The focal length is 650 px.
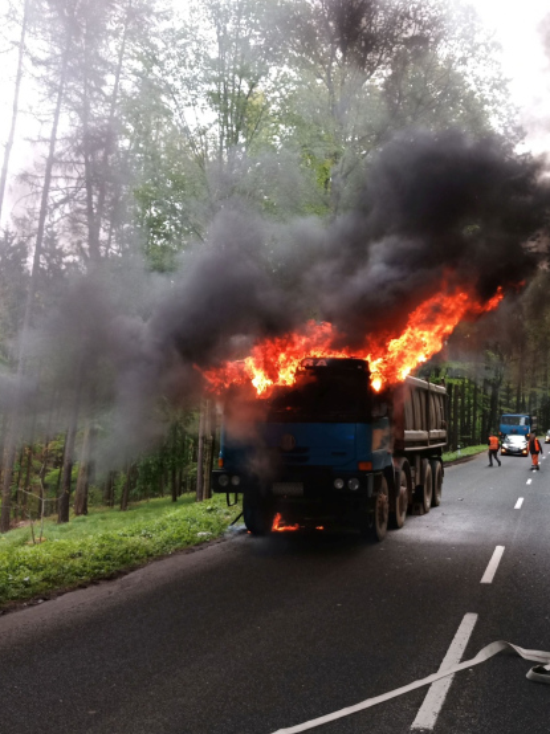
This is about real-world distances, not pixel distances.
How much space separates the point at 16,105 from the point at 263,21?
807 centimetres

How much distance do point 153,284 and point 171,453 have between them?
13.1 meters

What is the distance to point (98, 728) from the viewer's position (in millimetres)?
3767

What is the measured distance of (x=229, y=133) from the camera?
1599cm

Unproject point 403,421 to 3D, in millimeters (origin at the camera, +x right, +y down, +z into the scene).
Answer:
(2122, 901, 10628)

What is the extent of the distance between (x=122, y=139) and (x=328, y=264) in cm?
956

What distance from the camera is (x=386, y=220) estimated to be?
10.2 meters

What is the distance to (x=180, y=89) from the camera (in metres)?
15.8

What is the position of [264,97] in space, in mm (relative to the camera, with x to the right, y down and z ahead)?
(-267, -6965, 16645)

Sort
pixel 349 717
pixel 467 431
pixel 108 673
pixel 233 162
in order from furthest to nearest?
pixel 467 431
pixel 233 162
pixel 108 673
pixel 349 717

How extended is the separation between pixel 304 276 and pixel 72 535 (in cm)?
1126

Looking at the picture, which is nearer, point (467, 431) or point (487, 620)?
point (487, 620)

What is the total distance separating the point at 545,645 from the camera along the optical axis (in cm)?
509

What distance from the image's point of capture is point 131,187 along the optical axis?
15.8 m

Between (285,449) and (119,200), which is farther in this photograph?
(119,200)

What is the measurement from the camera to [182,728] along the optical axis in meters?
3.73

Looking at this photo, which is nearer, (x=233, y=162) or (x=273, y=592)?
(x=273, y=592)

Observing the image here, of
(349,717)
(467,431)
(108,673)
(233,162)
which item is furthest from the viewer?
(467,431)

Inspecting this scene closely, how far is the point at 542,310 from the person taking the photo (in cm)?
1113

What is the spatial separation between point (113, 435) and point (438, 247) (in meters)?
5.65

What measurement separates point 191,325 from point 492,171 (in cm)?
542

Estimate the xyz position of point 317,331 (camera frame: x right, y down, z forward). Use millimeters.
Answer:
(631, -524, 9574)

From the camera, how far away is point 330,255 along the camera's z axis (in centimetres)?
1035
